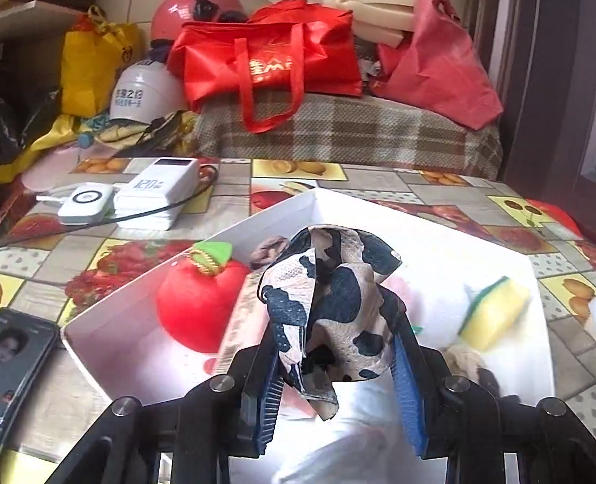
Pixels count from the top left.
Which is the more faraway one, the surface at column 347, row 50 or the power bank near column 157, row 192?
The surface at column 347, row 50
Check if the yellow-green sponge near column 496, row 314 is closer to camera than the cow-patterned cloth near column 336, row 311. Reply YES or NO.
NO
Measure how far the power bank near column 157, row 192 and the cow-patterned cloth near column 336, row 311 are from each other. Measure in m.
About 0.294 meters
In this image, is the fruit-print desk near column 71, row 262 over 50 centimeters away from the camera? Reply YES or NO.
NO
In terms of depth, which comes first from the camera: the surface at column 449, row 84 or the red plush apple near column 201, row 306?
The red plush apple near column 201, row 306
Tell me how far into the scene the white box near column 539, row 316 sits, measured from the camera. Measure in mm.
About 197 millimeters
